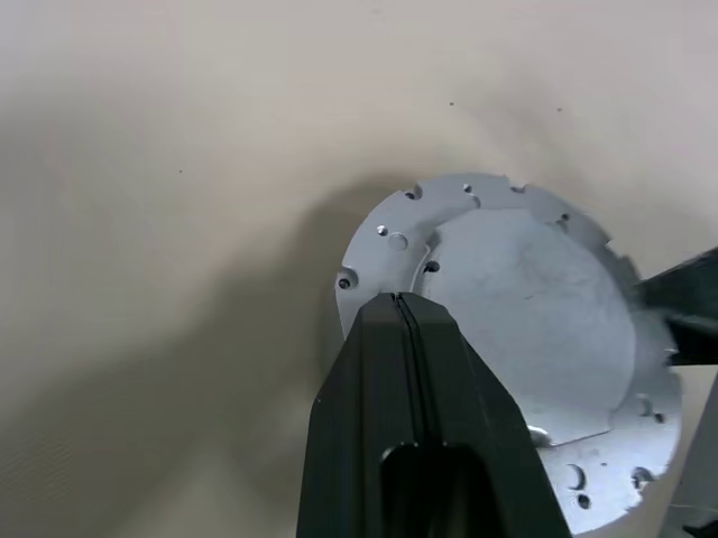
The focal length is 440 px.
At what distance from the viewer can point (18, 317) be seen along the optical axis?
0.321ft

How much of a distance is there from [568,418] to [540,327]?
0.02m

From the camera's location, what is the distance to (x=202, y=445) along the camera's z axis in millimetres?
104

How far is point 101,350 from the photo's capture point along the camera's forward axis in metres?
0.10

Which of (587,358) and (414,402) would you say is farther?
(587,358)

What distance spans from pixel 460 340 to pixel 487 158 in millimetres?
127

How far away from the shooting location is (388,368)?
0.07m

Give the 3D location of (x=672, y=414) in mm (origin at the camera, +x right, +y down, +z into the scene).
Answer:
(80, 36, 110)

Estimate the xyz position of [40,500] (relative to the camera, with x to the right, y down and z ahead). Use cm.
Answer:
(-6.5, 4.7, 8.9)

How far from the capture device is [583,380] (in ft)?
0.35

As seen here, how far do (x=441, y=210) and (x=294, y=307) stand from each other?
50 mm

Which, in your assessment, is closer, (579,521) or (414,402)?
(414,402)

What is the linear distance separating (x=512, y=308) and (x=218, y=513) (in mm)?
86

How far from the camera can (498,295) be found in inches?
4.41

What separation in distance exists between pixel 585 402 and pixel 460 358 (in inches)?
2.25

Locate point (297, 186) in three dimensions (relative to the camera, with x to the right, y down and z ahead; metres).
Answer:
(-0.019, -0.027, 0.141)

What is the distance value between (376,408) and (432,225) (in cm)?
6.9

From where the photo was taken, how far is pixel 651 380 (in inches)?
4.40

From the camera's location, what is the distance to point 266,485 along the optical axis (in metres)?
0.11

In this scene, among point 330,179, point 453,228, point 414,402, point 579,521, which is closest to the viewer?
point 414,402

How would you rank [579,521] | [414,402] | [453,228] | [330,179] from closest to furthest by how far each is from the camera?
[414,402], [579,521], [453,228], [330,179]

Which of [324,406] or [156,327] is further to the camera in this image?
[156,327]

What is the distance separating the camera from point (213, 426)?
10.7cm
